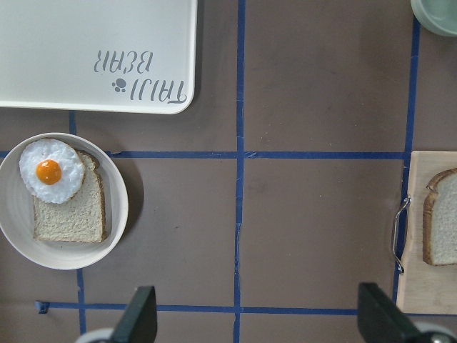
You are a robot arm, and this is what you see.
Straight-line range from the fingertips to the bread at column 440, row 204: 39.6 cm.
